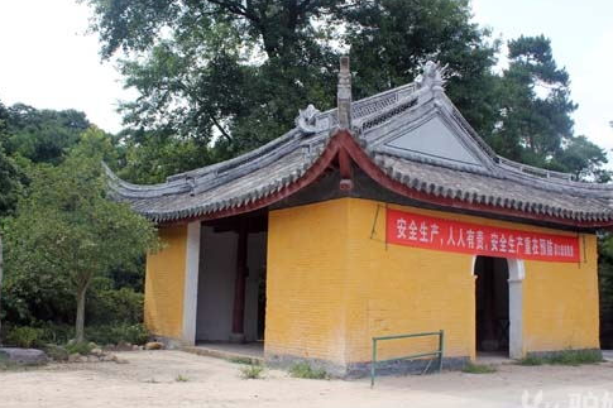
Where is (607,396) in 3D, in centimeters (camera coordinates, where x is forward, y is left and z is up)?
(762, -329, -210)

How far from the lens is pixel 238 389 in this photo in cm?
732

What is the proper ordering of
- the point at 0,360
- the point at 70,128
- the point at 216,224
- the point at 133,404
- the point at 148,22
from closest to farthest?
1. the point at 133,404
2. the point at 0,360
3. the point at 216,224
4. the point at 148,22
5. the point at 70,128

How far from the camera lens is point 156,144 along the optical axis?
2163 cm

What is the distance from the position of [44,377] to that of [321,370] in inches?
129

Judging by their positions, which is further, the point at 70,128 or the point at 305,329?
the point at 70,128

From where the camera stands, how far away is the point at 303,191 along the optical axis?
945 centimetres

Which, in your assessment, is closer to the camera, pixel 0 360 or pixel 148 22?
pixel 0 360

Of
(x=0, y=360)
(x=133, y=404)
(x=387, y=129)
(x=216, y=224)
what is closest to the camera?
(x=133, y=404)

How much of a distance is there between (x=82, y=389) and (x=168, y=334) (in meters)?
5.10

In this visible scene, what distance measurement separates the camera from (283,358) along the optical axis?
31.2ft

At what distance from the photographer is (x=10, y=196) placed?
14.9 metres

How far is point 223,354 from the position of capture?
10660mm

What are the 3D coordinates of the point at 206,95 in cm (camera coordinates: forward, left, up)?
(2079, 304, 331)

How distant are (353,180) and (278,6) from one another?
15.1m

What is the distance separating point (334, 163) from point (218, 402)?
3.28m

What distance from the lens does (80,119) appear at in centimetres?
3595

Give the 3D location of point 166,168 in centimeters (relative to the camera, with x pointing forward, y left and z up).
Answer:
(2170, 445, 112)

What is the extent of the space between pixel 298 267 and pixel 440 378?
2330 millimetres

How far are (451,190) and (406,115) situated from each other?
295 cm

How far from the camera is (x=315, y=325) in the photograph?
29.4 feet

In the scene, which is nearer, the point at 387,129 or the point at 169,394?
the point at 169,394

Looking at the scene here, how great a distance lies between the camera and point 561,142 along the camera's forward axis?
32.9m
